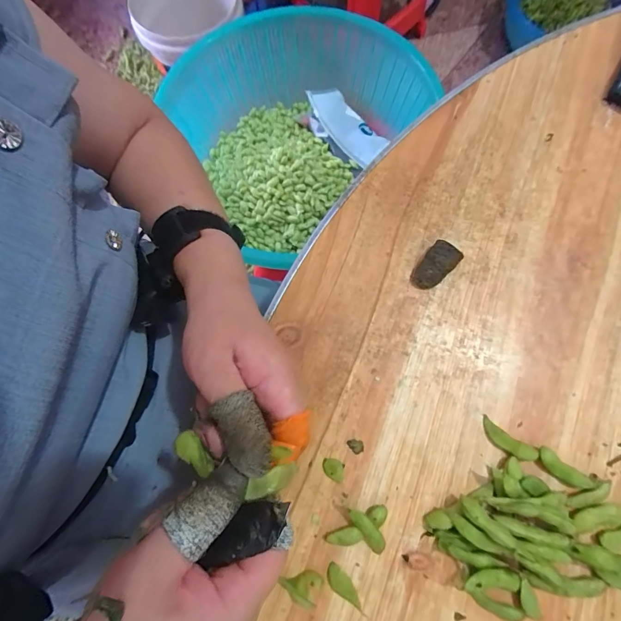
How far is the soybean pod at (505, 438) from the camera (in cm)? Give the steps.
Opposite edges: (482, 425), (536, 459)
True size: about 4.5 cm
Size in the image = sqrt((536 - 482)^2 + (459 - 425)^2) = 64 px
Focal length: about 370 px
Distance from the camera = focal length * true size / size in the image = 370 * 4.5 / 64 = 26.0 cm
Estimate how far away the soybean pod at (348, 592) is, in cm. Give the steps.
Opposite edges: (326, 572), (365, 615)
True size: about 3.8 cm
Size in the image = sqrt((365 - 326)^2 + (615 - 572)^2) = 58 px
Distance from the camera = focal length * true size / size in the image = 370 * 3.8 / 58 = 24.2 cm
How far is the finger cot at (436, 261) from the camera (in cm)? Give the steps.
Opposite edges: (452, 244), (415, 287)
True size: about 4.5 cm
Size in the image = sqrt((452 - 415)^2 + (287 - 244)^2) = 57 px
Distance from the camera = focal length * true size / size in the image = 370 * 4.5 / 57 = 29.2 cm
